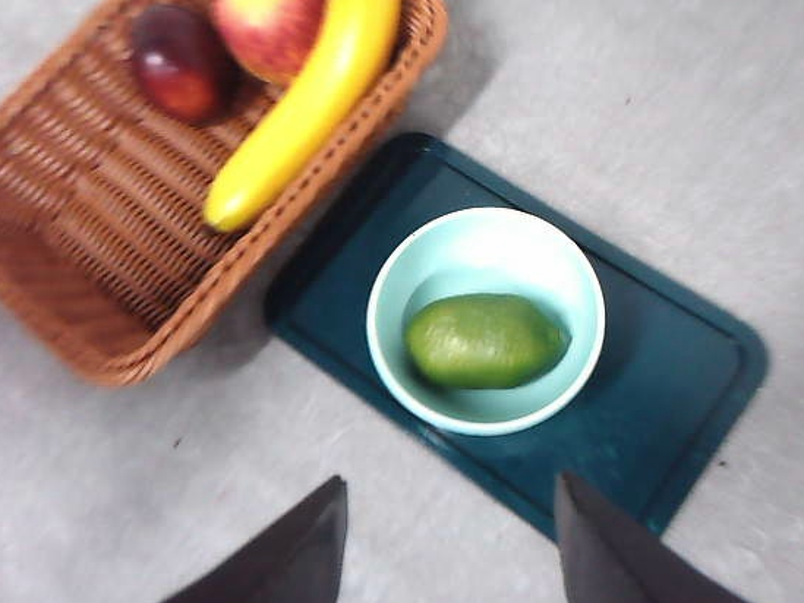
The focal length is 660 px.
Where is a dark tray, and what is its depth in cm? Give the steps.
Location: (678, 372)
Edges: (323, 218), (703, 467)
Apparent span = √((703 − 323)² + (467 − 218)²) = 454 px
Actual span ≈ 26.8 cm
Distance = focal length × actual span / apparent span = 660 × 26.8 / 454 = 39.0 cm
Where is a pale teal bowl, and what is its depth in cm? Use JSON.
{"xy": [476, 251], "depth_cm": 37.2}
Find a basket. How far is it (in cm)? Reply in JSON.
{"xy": [92, 243], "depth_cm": 42.6}
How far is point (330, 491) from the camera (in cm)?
11.4
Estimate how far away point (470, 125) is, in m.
0.43
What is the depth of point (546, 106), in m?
0.43
